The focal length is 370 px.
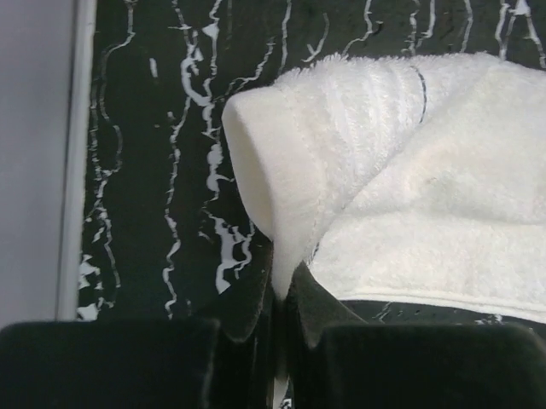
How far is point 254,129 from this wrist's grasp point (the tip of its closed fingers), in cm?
5.2

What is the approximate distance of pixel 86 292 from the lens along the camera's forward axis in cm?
25.4

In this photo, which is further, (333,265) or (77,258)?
(77,258)

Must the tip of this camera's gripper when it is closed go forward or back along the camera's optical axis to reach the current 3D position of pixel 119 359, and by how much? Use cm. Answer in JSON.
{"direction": "back", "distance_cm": 11.6}

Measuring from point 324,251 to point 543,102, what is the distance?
5.74 inches

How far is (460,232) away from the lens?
21.8 cm

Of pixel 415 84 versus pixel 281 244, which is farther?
pixel 415 84

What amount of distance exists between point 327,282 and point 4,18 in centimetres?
21.7

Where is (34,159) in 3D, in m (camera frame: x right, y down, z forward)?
(-0.138, -0.026, 0.217)

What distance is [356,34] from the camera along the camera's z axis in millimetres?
203

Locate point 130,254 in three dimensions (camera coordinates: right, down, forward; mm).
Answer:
(-93, 33, 244)

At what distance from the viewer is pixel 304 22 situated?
203mm

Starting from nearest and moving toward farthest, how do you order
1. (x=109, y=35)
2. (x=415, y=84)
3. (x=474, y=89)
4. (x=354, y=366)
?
(x=354, y=366), (x=415, y=84), (x=474, y=89), (x=109, y=35)

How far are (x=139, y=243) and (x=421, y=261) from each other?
17.9 cm

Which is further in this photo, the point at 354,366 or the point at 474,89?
the point at 474,89

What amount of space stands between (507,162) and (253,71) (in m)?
0.15

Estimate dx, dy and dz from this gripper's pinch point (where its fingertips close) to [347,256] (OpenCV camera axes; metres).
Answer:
(0.040, 0.011, 0.067)

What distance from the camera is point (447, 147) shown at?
0.646ft

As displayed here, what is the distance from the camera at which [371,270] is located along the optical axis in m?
0.22

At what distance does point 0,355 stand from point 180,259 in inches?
8.42

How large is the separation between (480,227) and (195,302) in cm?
18.8

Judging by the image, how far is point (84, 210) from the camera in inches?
9.39

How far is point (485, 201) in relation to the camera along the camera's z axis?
208 millimetres

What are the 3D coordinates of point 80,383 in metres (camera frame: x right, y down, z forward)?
(-0.016, 0.015, 0.031)

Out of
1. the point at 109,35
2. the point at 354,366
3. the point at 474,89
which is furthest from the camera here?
the point at 109,35

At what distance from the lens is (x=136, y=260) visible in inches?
9.66

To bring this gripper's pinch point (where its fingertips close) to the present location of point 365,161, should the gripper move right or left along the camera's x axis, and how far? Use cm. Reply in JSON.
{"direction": "right", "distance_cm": 3.7}
